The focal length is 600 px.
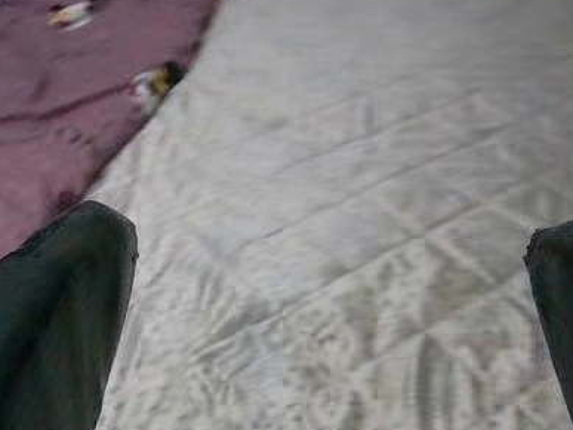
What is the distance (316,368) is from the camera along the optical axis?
51.2cm

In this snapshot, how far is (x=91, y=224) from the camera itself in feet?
0.28

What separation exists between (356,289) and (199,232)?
0.19 m

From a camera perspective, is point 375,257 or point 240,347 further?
point 375,257

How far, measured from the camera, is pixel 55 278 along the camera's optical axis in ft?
0.23

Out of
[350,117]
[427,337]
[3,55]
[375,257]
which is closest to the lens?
[427,337]

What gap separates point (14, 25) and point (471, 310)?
2.952ft

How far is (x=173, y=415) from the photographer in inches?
18.89

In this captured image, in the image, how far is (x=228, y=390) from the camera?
49.7 cm

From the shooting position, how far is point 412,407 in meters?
0.48

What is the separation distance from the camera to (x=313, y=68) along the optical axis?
3.165 feet

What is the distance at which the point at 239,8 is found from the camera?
1.19 metres

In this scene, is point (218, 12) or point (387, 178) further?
point (218, 12)

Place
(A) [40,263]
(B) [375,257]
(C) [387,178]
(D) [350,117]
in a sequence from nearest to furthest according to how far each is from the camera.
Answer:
(A) [40,263], (B) [375,257], (C) [387,178], (D) [350,117]

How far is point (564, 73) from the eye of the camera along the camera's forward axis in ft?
3.08

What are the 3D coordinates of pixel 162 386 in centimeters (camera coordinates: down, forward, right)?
(14.3, 50.3, -10.4)

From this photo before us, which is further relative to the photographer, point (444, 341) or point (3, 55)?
point (3, 55)

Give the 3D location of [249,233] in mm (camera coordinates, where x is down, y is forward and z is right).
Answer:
(20, 652, -40)

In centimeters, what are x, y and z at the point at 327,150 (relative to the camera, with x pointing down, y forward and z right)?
(-8.3, 77.7, 5.3)

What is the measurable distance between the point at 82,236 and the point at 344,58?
95.4 cm

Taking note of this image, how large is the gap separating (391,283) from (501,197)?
0.645 ft

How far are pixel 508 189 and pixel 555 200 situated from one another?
5.3 centimetres

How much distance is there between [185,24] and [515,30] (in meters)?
0.59
